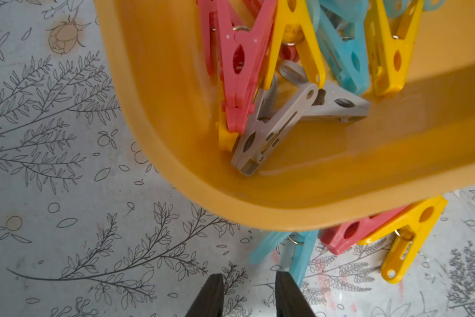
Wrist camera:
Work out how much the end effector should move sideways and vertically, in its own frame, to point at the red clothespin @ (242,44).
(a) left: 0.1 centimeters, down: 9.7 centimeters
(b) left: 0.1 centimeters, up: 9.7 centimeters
b

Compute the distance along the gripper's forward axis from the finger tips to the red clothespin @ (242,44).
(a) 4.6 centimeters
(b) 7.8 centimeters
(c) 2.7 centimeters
a

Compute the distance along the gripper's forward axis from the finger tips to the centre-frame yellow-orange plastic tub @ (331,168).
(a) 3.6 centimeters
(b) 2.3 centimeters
a

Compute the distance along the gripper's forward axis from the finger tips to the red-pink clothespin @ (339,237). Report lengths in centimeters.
1.4 centimeters

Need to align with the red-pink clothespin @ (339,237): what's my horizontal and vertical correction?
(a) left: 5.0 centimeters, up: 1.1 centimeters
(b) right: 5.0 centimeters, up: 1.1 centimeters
b

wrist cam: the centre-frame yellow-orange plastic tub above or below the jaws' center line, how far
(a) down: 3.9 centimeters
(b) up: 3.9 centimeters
b

